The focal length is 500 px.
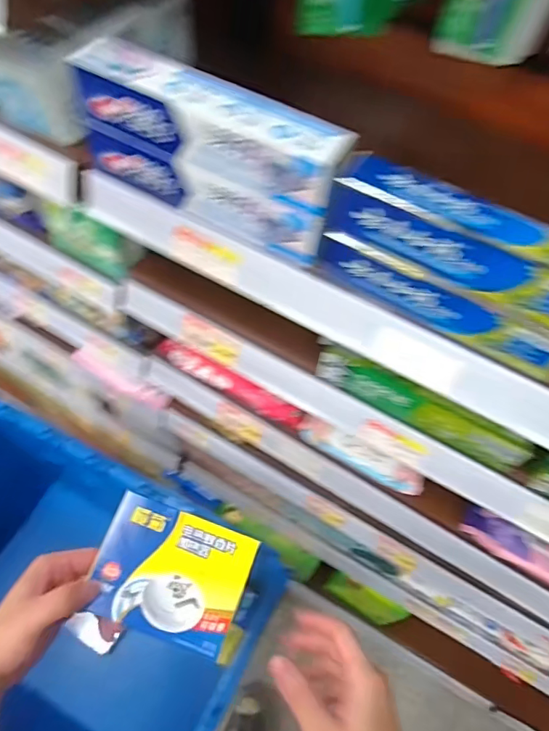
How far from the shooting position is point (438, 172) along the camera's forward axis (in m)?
0.580

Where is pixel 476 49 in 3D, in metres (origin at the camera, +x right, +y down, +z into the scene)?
(0.129, -0.202, 0.319)

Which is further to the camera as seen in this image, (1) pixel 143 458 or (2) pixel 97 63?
(1) pixel 143 458

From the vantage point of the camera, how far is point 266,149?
33.5 cm

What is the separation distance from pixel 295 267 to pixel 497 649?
3.165 feet

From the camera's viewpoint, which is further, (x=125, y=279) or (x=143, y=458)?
(x=143, y=458)

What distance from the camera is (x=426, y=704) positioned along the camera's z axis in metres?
1.357

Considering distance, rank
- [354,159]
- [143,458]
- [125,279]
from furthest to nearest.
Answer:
[143,458] → [125,279] → [354,159]

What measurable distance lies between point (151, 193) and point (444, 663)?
4.804 feet

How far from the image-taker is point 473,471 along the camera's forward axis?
494 mm

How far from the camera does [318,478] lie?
0.725 m

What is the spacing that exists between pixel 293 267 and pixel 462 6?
0.200 metres

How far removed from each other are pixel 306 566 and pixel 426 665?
49.8cm

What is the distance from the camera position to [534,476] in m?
0.462

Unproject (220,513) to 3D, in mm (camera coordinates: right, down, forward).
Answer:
(-132, 362, 1219)

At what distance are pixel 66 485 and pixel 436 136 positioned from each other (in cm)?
98.1

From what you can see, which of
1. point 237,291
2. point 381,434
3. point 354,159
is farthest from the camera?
point 381,434

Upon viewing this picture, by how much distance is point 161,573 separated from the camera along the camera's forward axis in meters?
0.434

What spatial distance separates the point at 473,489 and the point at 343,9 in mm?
431

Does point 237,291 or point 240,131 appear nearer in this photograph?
point 240,131

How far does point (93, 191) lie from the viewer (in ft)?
1.490

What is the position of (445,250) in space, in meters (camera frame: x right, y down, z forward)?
(0.109, -0.074, 0.318)

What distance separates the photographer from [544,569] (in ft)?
1.939
